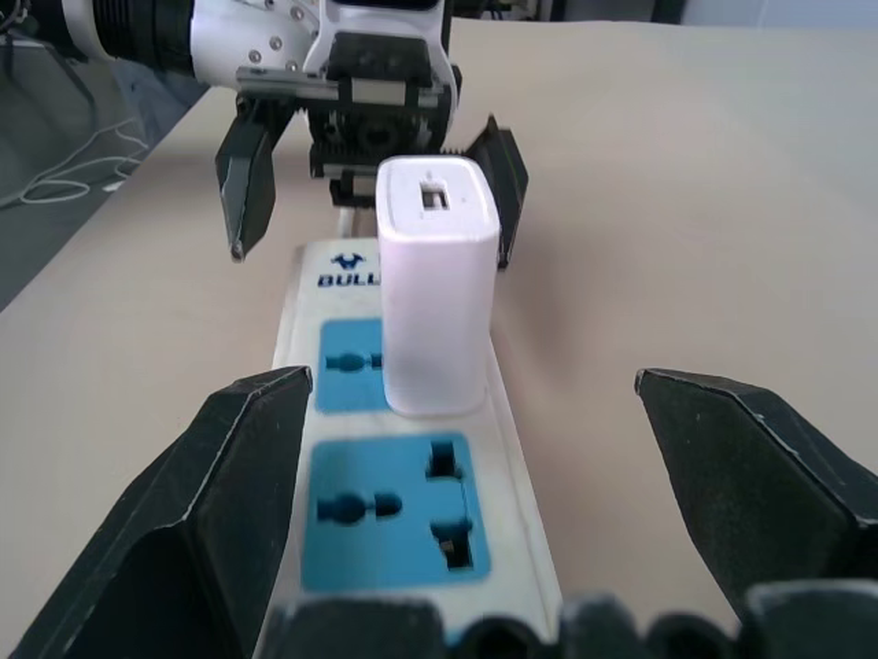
The longest side of the white charger seen at 434,199 is approximately 6 cm.
A straight line from the white charger seen at 434,199 to the power strip seen at 416,508 would be 7 cm long.
The true width of the white charger seen at 434,199 is 2 cm.
The distance from the camera to the white charger seen at 434,199 is 12 cm.
Relative to the camera, the power strip seen at 416,508 sits at a depth of 11 cm.
